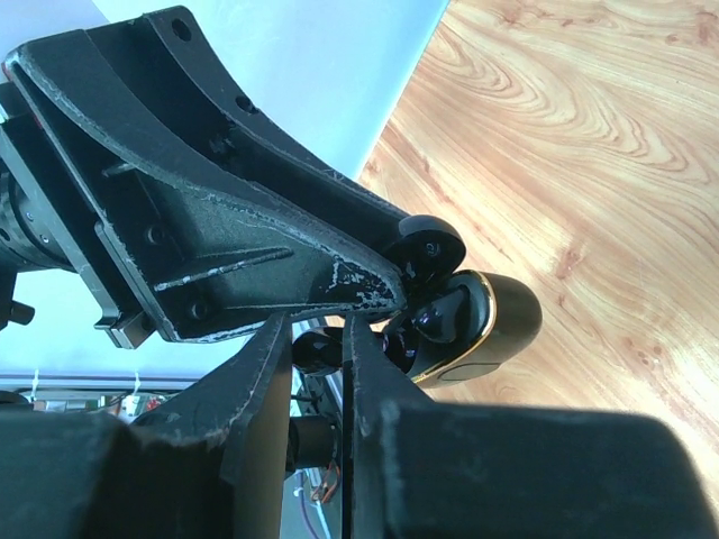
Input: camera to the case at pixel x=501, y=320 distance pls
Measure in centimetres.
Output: 12.9 cm.
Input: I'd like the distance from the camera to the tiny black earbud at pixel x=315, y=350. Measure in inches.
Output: 5.7 in.
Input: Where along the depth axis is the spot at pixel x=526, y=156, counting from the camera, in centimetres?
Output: 44.3 cm.
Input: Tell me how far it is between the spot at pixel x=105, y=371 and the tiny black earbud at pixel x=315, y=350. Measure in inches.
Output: 31.8 in.
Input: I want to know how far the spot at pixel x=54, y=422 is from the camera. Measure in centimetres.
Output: 3.3 cm.
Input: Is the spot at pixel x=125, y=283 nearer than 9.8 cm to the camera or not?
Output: No.
